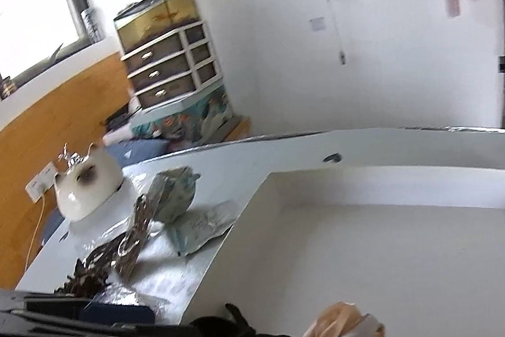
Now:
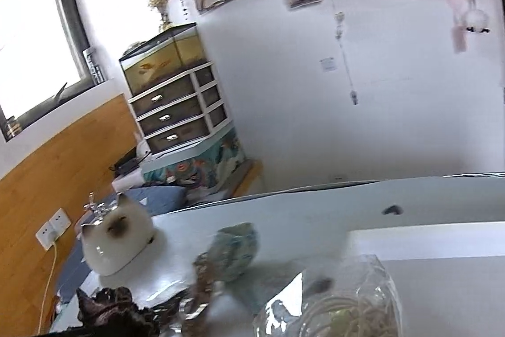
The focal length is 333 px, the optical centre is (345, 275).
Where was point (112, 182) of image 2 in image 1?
[103, 137]
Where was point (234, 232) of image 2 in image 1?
[171, 175]
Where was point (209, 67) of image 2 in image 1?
[201, 26]
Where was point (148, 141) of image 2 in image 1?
[139, 96]
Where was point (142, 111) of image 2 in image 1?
[133, 68]
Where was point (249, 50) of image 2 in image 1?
[240, 9]
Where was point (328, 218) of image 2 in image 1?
[271, 165]
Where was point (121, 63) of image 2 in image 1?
[115, 22]
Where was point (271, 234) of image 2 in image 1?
[216, 180]
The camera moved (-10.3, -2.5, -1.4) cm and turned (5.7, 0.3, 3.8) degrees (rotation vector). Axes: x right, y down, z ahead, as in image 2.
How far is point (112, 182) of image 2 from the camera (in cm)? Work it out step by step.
In image 1: (103, 137)
Lens distortion: too large to triangulate
Depth ≈ 119.1 cm
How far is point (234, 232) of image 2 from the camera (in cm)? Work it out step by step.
In image 1: (171, 175)
Lens distortion: too large to triangulate
Depth ≈ 42.3 cm
